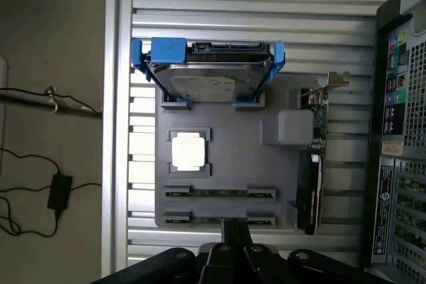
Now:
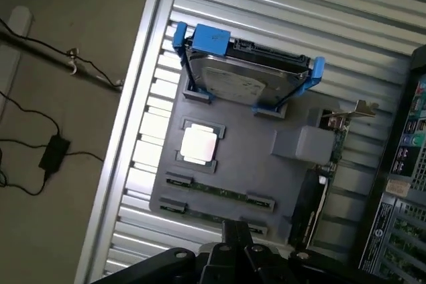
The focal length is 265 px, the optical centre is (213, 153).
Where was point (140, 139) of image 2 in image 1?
[132, 159]
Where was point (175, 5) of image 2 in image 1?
[134, 21]
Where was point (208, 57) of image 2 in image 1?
[171, 67]
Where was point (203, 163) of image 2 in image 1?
[197, 169]
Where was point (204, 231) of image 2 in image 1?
[215, 235]
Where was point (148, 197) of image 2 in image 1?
[153, 214]
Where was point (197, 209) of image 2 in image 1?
[202, 215]
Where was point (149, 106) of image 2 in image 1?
[132, 126]
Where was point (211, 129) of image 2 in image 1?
[197, 134]
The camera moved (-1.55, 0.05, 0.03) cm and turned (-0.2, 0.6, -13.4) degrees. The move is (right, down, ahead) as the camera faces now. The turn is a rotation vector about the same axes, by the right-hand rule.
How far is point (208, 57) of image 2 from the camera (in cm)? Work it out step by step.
Same point in image 1: (171, 67)
Lens distortion: small
With the camera's turn undone = (171, 67) rotated by (0.2, -0.6, 13.4) degrees = (189, 58)
Disparity in x = 189 - 208 = -19 px
Pixels from centre = 189 - 213 = -24 px
Depth = (focal length * move right - pixels from centre * move ahead) / disparity = (265 * (-1.55) - (-24) * 0.03) / (-19) = (-410.75 - (-0.72)) / (-19) = -410.03 / (-19) = 21.6 cm
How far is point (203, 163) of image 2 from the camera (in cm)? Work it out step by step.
Same point in image 1: (197, 169)
Lens distortion: small
With the camera's turn undone = (197, 169) rotated by (0.2, -0.6, 13.4) degrees = (191, 164)
Disparity in x = 191 - 203 = -12 px
Pixels from centre = 191 - 213 = -22 px
Depth = (focal length * move right - pixels from centre * move ahead) / disparity = (265 * (-1.55) - (-22) * 0.03) / (-12) = (-410.75 - (-0.66)) / (-12) = -410.09 / (-12) = 34.2 cm
